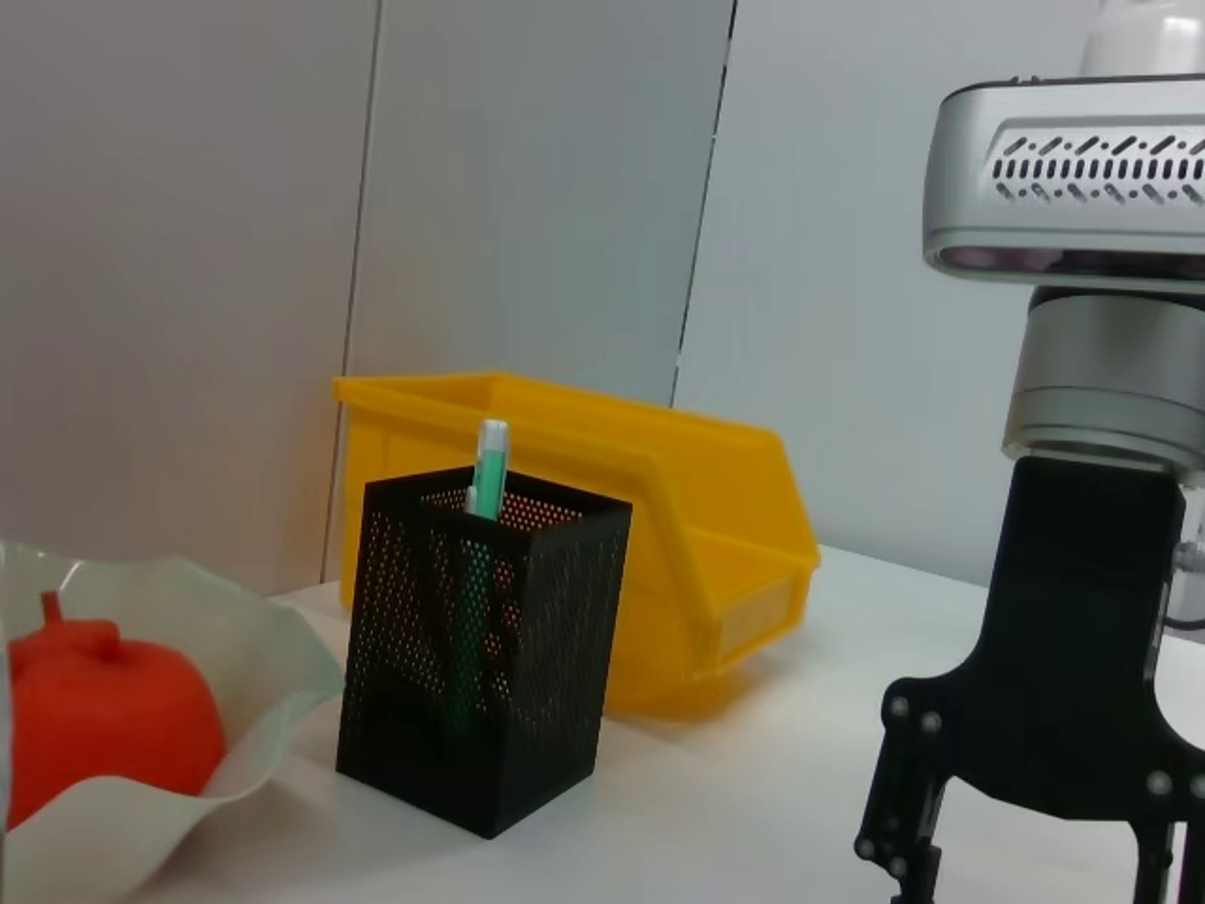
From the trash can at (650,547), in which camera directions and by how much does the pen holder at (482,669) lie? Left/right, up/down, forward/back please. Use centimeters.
6.2 cm to the left, 3.3 cm down, 10.3 cm back
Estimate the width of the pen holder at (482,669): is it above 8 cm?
yes
